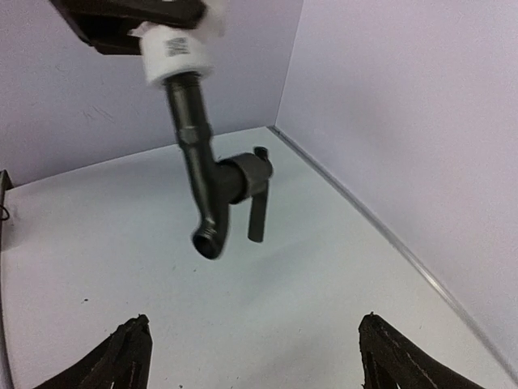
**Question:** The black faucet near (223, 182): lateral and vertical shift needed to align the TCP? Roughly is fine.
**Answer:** Adjust 2 centimetres left and 3 centimetres up.

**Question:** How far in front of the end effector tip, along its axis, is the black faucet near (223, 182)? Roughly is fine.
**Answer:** Close to 7 centimetres.

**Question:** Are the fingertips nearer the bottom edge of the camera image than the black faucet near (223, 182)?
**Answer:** Yes.

